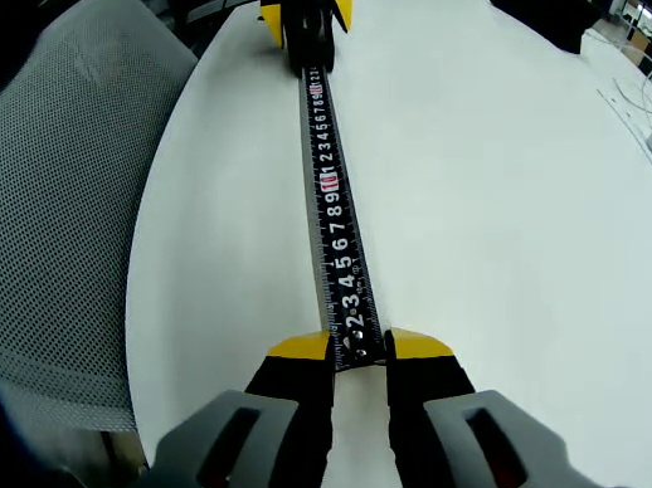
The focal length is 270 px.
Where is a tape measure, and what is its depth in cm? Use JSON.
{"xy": [340, 268], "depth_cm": 13.6}
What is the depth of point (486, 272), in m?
0.138
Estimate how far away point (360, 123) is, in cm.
20.0
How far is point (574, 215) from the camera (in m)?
0.153
